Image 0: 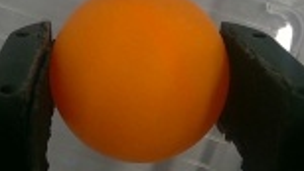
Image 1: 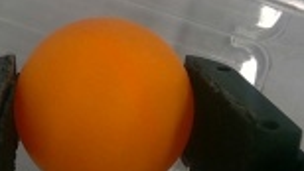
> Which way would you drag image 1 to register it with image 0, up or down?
up
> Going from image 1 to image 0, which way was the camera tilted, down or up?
down
